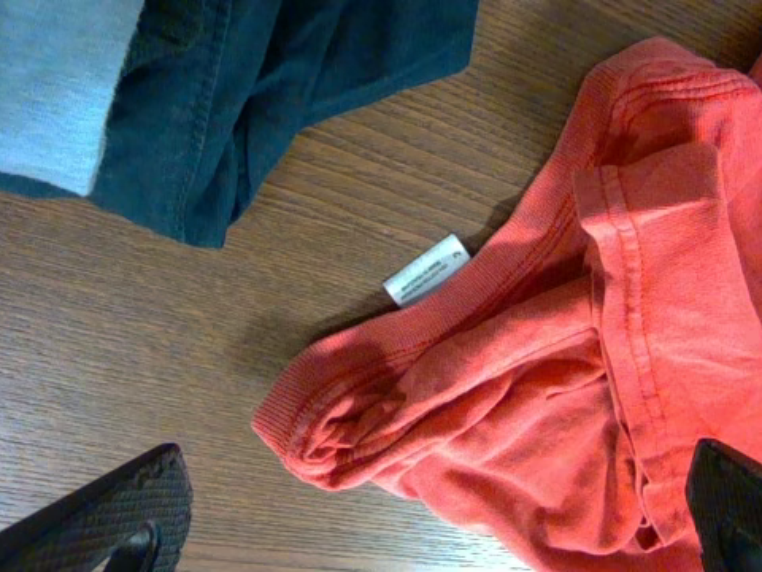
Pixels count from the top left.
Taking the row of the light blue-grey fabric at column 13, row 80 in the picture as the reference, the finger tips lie below it.
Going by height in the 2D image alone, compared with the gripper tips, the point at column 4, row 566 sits lower.
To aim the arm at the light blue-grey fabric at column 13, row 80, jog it 82mm to the left and 65mm up.
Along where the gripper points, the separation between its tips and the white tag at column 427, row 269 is 109mm.
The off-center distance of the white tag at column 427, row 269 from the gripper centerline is 6mm to the left.
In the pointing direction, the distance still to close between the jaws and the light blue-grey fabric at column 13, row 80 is 35mm.
